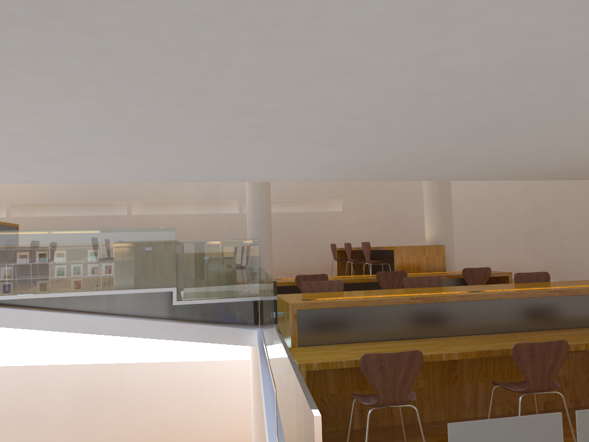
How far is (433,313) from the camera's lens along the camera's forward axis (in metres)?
3.88

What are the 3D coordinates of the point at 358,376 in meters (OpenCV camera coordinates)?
(0.46, 1.13, 3.70)

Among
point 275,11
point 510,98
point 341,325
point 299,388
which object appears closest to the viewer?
point 275,11

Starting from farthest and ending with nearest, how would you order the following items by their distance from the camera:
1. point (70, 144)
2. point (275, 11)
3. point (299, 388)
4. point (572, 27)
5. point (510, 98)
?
point (299, 388) → point (70, 144) → point (510, 98) → point (572, 27) → point (275, 11)

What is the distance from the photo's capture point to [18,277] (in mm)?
6050

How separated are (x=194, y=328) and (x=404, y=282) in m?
3.00

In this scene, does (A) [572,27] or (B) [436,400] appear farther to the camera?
(B) [436,400]

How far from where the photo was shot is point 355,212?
35.8ft

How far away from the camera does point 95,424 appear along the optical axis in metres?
9.73

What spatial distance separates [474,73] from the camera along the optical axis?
0.72m

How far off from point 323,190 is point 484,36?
33.6 feet

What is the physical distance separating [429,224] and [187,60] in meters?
7.59

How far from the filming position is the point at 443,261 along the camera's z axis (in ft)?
24.0

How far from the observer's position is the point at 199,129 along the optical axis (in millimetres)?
1000

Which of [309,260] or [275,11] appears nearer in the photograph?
[275,11]

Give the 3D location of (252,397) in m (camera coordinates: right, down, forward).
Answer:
(-0.70, 2.97, 8.55)

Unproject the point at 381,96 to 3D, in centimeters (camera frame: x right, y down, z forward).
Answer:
(14, -20, 82)

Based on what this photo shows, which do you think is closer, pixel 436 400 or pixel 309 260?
pixel 436 400

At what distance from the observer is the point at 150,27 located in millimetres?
539

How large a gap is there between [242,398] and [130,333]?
462 centimetres

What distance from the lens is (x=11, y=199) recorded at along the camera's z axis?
9697 mm

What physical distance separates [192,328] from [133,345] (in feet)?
13.7

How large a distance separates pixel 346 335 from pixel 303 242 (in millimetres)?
6934
